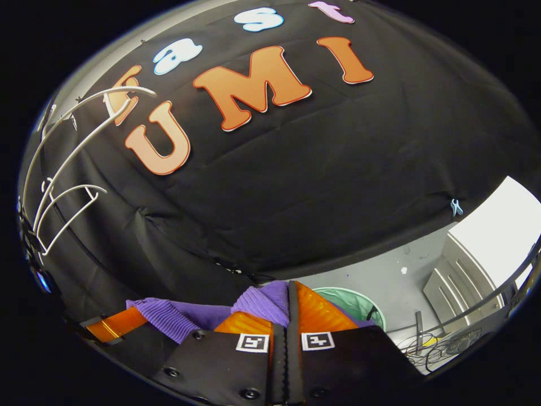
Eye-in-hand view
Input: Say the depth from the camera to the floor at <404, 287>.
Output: around 79.9 centimeters
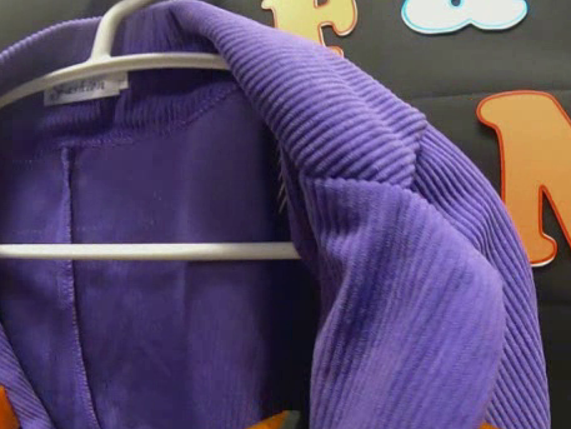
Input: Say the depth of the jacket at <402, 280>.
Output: around 11.5 centimeters
